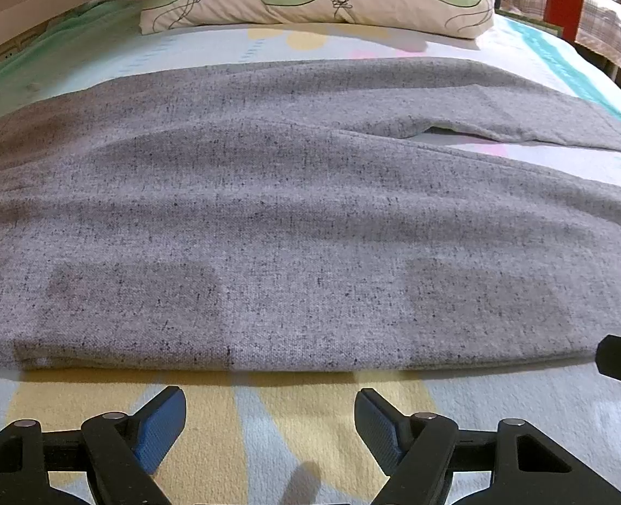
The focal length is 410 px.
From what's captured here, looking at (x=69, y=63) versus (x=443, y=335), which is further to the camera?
(x=69, y=63)

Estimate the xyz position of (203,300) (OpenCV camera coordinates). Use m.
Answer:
(-0.054, 0.024, 0.204)

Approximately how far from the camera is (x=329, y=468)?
15.4 cm

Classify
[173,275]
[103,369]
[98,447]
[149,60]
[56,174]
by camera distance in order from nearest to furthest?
[98,447]
[103,369]
[173,275]
[56,174]
[149,60]

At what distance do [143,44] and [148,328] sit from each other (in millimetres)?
599

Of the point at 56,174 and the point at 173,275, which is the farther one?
the point at 56,174

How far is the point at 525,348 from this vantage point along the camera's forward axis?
0.639 ft

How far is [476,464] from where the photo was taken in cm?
8.6

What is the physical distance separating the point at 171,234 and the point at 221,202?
36 millimetres

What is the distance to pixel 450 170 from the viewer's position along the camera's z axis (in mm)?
277

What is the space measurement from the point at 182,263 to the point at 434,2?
0.656 meters

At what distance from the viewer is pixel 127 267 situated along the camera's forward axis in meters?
0.216

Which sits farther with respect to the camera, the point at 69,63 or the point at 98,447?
the point at 69,63

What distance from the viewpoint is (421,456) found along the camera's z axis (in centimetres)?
7.7

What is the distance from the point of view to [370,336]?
0.645ft

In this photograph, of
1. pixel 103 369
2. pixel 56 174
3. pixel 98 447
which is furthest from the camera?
pixel 56 174

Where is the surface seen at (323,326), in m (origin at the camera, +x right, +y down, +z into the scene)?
(0.007, 0.036, 0.199)

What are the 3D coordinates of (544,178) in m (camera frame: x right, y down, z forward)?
(0.189, -0.064, 0.290)

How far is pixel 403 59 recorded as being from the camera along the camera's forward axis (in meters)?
0.428

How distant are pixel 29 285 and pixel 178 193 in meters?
0.111

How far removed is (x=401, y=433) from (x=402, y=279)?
134 millimetres

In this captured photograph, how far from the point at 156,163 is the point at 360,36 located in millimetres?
483

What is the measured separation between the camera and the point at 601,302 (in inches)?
8.60
